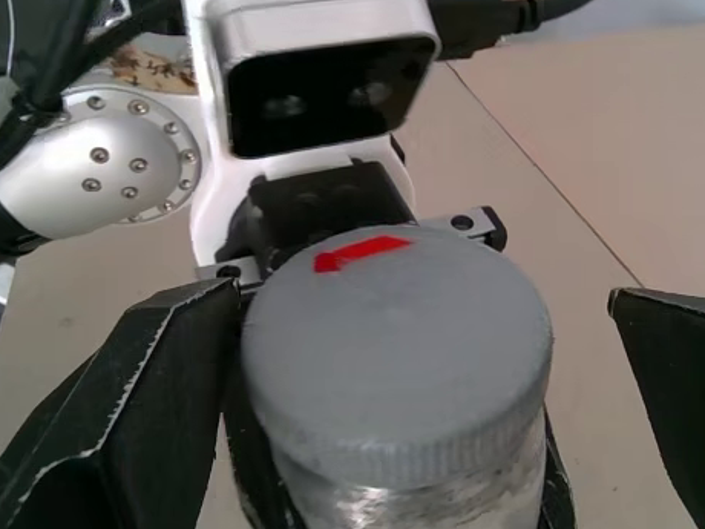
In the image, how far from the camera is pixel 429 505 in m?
0.082

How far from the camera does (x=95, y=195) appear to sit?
21.4cm

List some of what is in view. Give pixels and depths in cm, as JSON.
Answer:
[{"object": "ribbed silvery-grey screw lid", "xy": [391, 341], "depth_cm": 8.8}]

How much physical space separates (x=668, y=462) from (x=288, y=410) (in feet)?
0.177

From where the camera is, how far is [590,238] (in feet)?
1.401

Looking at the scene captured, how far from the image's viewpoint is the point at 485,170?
1.614ft

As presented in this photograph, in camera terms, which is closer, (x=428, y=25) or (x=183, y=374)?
(x=183, y=374)

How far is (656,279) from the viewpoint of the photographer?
39.4 cm

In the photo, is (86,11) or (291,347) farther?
(86,11)

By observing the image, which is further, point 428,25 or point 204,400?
point 428,25

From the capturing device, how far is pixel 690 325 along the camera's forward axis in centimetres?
7.8

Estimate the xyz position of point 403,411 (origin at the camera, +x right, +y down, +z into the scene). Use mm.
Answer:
(7, 19, 78)

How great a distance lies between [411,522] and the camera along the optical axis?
84mm

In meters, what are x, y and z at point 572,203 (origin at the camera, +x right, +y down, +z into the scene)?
(0.170, -0.047, 0.458)

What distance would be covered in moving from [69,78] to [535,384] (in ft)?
0.408

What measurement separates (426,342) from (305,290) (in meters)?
0.023

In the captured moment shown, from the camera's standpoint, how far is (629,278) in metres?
0.395

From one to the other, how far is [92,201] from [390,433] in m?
0.175
